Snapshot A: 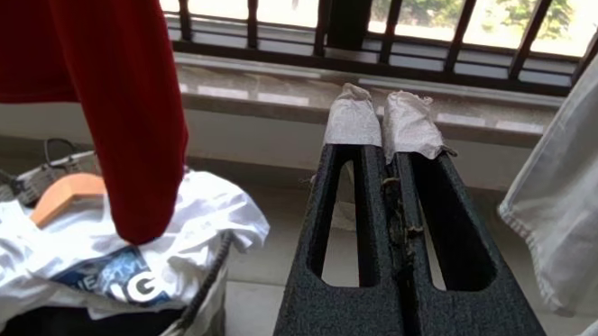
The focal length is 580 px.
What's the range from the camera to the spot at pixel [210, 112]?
About 44.4 inches from the camera.

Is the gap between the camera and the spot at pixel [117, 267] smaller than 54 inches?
Yes.

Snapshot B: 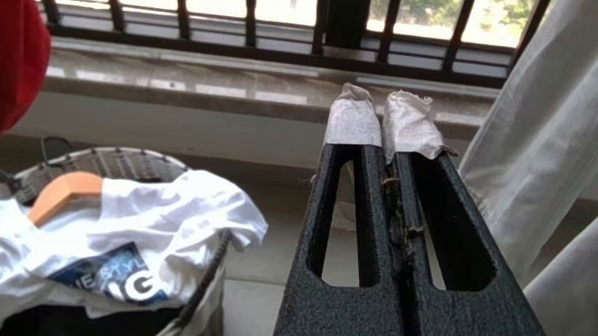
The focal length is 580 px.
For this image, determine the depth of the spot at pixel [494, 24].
Roughly 41.8 inches from the viewpoint.

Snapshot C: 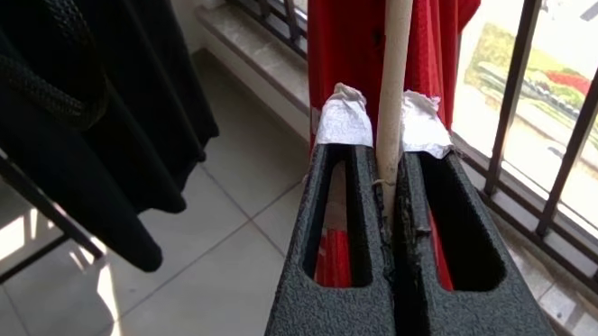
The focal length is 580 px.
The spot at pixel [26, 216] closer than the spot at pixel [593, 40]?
No.

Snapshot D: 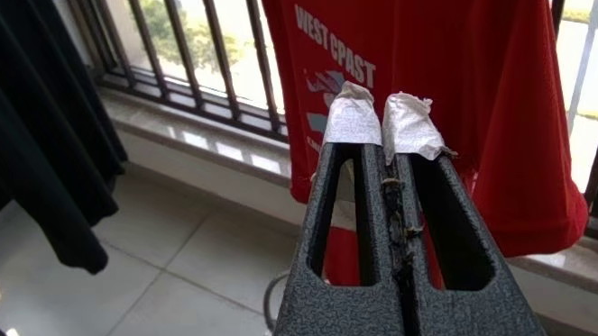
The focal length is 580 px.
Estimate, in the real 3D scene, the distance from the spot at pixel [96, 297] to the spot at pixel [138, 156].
My estimate is 17.6 inches.

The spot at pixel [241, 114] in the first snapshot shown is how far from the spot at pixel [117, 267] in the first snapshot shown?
~17.2 inches

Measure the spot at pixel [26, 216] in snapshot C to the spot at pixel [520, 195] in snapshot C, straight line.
Approximately 52.6 inches.

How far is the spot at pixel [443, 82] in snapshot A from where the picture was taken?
Roughly 42.7 inches.

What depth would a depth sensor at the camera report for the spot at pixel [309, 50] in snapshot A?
The depth is 43.2 inches.

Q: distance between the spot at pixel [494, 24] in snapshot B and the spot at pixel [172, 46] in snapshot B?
Roughly 24.3 inches in a straight line.

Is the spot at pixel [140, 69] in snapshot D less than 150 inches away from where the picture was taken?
Yes.

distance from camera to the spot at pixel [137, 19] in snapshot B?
About 46.3 inches from the camera.

